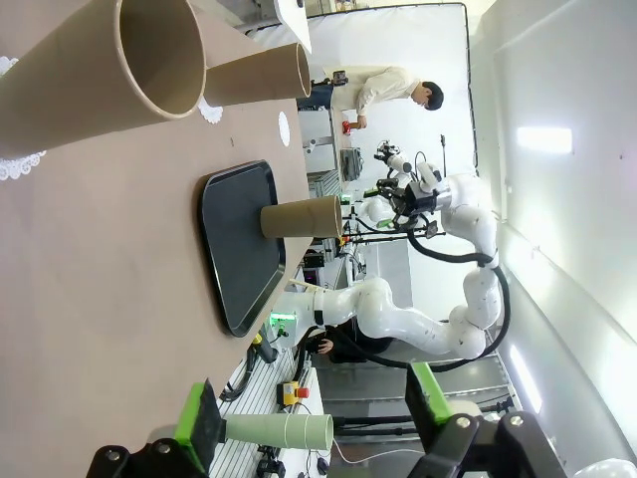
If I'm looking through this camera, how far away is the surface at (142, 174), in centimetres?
I'd estimate 36.0 centimetres.
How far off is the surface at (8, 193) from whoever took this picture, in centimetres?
19.1 centimetres, roughly.
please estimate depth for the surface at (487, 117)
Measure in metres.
Maybe 3.639 metres.
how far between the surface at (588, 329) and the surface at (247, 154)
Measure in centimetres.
Estimated: 264.2 centimetres.
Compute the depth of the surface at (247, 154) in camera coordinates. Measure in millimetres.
I'd estimate 654 millimetres.
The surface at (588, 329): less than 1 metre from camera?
No
